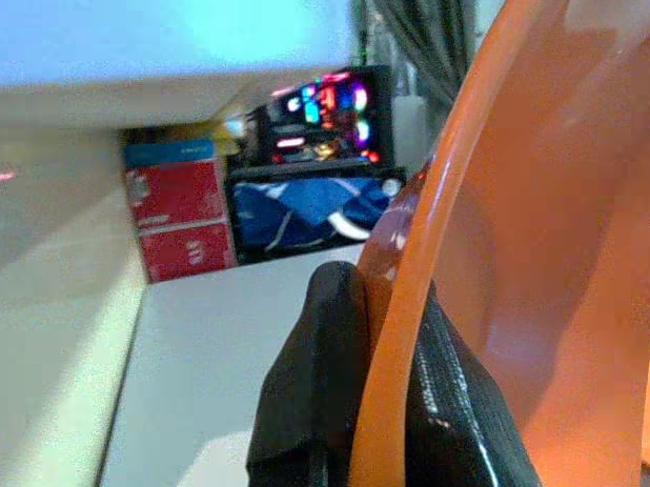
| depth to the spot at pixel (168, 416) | 15.6 inches |
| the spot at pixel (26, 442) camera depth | 10.1 inches |
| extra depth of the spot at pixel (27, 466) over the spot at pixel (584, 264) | 3.8 inches |
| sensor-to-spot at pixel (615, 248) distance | 6.2 inches |
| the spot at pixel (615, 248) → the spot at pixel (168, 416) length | 15.0 inches |
